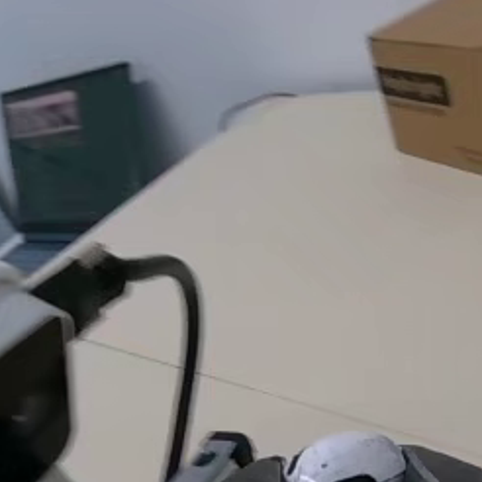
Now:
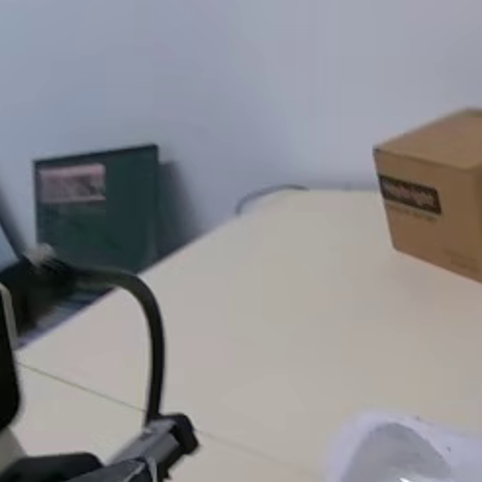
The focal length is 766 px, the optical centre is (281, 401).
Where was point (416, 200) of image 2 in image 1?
[420, 93]
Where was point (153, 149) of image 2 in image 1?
[125, 68]
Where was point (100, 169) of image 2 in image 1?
[71, 96]
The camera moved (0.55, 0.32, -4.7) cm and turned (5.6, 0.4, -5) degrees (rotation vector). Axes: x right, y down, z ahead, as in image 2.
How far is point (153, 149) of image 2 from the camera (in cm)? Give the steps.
In image 1: (125, 68)
Lens distortion: small
Corrected for the turn = (125, 68) rotated by (-5.6, -0.4, 5) degrees = (151, 141)
Shift in y = 141 - 149 = -8 px, too small to triangulate
Depth ≈ 98.9 cm
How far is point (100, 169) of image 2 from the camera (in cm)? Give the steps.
In image 1: (71, 96)
Lens distortion: small
Corrected for the turn = (71, 96) rotated by (-5.6, -0.4, 5) degrees = (96, 163)
Shift in y = 163 - 169 = -6 px, too small to triangulate
Depth ≈ 107.6 cm
